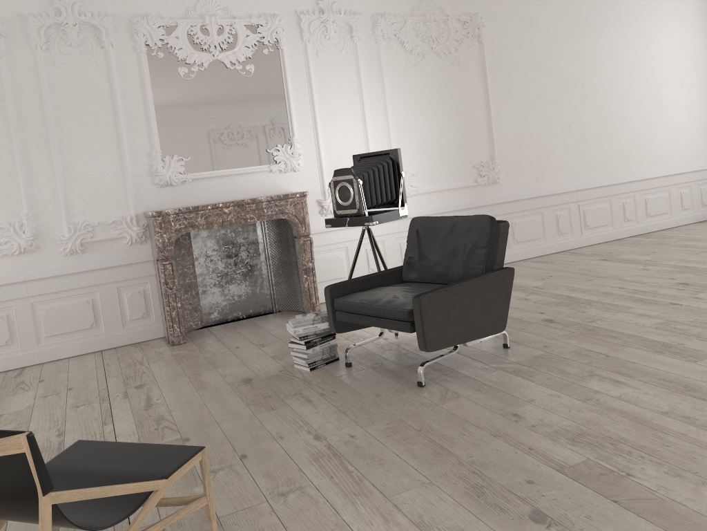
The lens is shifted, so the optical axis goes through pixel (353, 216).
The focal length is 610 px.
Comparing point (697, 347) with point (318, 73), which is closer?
point (697, 347)

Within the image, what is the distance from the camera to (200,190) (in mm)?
6111

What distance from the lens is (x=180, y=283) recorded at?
600 centimetres

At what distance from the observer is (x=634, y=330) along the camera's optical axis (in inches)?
173

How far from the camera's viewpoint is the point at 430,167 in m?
7.21

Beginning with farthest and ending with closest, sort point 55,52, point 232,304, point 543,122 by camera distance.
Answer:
1. point 543,122
2. point 232,304
3. point 55,52

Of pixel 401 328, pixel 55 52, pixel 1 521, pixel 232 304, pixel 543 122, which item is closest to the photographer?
pixel 1 521

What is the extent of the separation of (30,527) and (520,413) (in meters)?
2.38

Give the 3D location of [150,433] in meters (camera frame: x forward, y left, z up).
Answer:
(3.57, 1.19, -1.27)

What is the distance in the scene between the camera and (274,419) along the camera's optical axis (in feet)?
11.7

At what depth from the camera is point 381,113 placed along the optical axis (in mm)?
6930

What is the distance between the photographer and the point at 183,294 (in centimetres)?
602

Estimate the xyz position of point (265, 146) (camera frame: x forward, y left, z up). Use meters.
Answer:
(6.38, 0.92, 0.73)

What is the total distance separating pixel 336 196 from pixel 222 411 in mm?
1945

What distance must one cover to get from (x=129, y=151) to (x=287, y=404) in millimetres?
3229

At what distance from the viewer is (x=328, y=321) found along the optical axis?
439 centimetres

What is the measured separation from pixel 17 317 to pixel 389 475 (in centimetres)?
417

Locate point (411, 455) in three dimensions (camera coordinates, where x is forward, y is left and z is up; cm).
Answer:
(291, -27, -114)

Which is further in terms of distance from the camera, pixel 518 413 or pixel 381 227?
pixel 381 227

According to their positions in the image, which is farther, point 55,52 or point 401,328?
point 55,52

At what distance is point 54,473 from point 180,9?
4.81 metres

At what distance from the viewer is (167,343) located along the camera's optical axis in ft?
18.8

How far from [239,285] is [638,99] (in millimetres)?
6124
